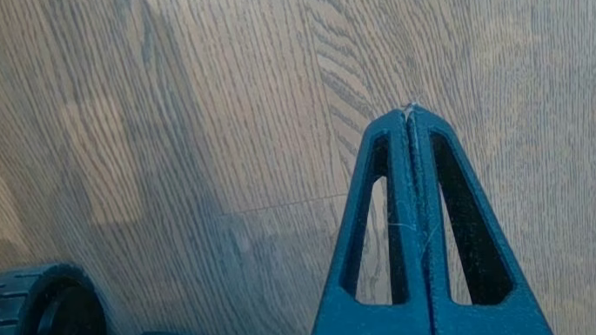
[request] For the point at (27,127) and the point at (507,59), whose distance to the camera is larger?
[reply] The point at (27,127).
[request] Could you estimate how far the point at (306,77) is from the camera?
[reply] ~0.466 meters.
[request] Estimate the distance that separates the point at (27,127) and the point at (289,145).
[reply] ~0.231 meters.
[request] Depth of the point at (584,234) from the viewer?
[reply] ~0.491 meters.
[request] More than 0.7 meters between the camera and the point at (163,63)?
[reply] No.
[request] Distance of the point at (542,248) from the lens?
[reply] ~0.503 meters.
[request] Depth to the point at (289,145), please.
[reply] ~0.495 meters.
